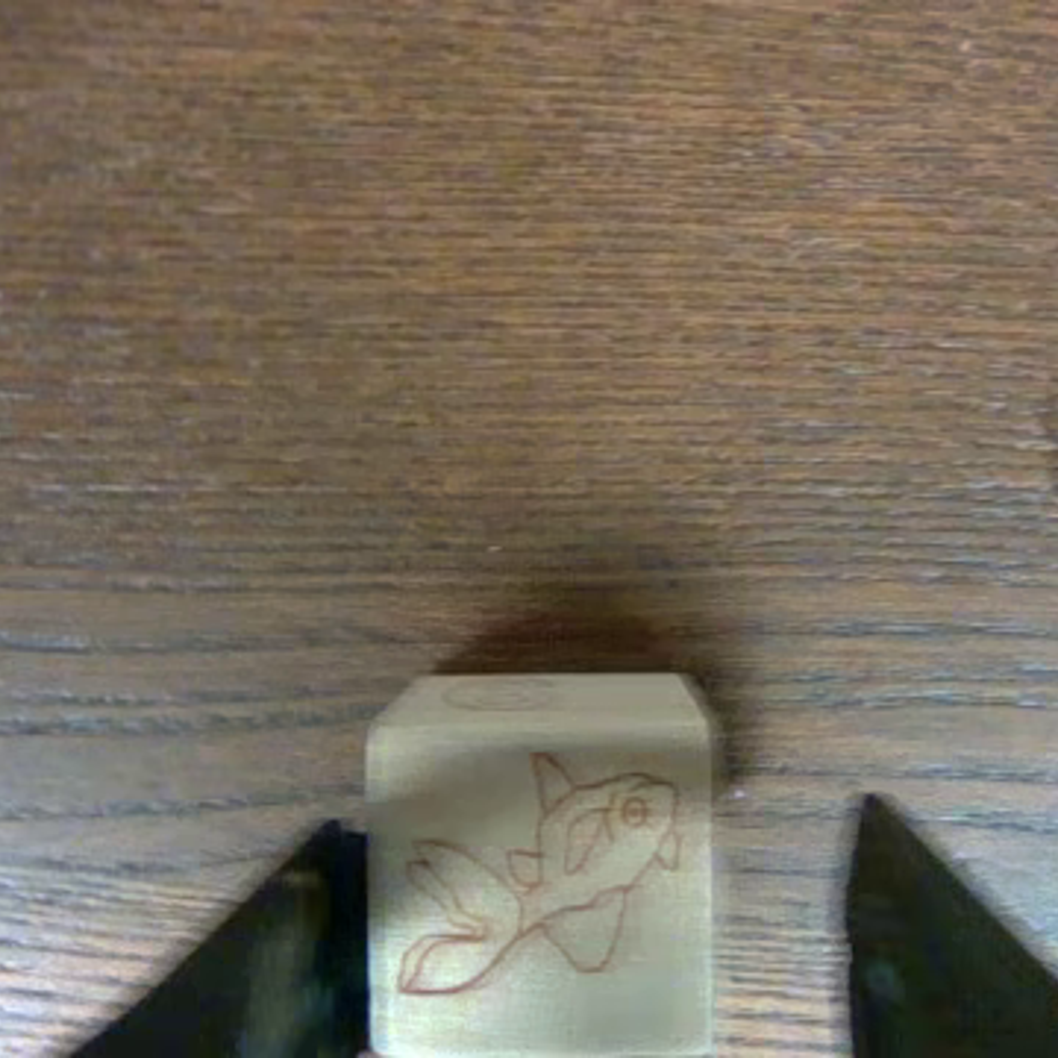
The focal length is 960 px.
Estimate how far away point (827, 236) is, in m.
0.113
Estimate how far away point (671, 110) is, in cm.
11.3
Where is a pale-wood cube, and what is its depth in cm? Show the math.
Location: (539, 774)
Opposite edges: (372, 867), (710, 863)
Size in pixels = sqrt((710 - 372)^2 + (867 - 863)^2) = 338 px
Actual size: about 2.9 cm
Depth = focal length * actual size / size in pixels = 960 * 2.9 / 338 = 8.2 cm
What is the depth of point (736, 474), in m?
0.113
